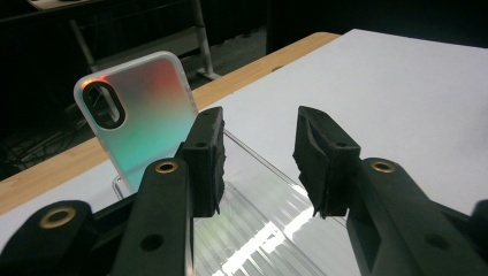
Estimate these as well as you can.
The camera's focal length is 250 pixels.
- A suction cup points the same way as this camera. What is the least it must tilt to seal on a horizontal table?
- Around 51 degrees
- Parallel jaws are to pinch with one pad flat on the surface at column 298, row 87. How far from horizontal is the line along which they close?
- Around 90 degrees
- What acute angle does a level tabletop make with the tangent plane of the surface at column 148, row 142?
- Around 83 degrees
